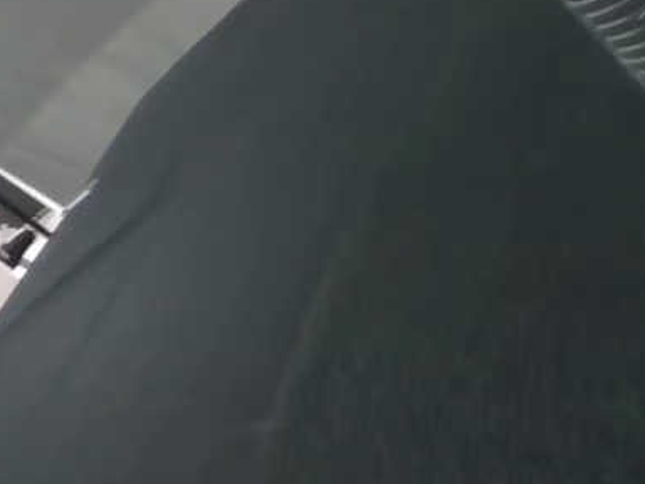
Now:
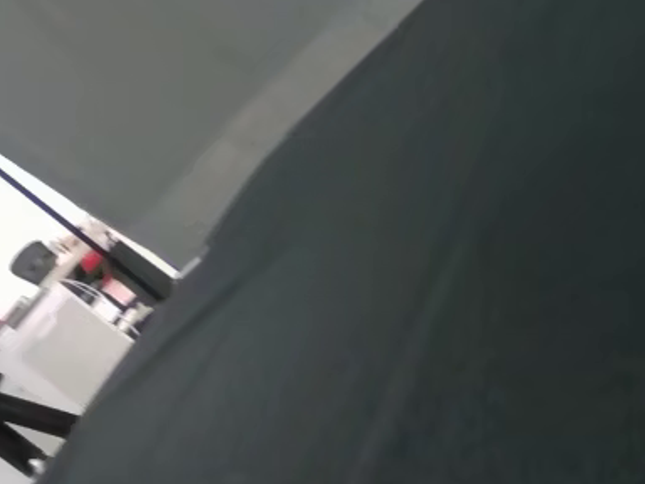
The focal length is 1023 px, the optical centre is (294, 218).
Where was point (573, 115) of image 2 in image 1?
[456, 86]
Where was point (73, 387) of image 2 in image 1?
out of view
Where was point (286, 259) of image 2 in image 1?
[187, 199]
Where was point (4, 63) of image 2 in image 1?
out of view
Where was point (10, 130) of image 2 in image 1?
out of view
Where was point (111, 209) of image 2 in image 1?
out of view
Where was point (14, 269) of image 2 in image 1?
out of view
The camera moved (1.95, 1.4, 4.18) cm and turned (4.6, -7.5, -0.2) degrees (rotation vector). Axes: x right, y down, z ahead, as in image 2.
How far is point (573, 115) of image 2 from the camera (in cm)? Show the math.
Same point in image 1: (456, 86)
Lens distortion: small
Without the rotation = (456, 86) rotated by (-4.6, 7.5, 0.2) degrees = (596, 167)
Parallax in y = 167 - 115 = 52 px
Pixels from centre = 167 - 218 = -51 px
Depth = (focal length * move down - pixels from centre * move ahead) / parallax = (1023 * 1.4 - (-51) * 4.18) / 52 = (1432.2 - (-213.18)) / 52 = 1645.38 / 52 = 31.6 cm
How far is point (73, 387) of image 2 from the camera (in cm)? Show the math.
Same point in image 1: out of view, so can't triangulate
Depth by eye ≈ 272.3 cm
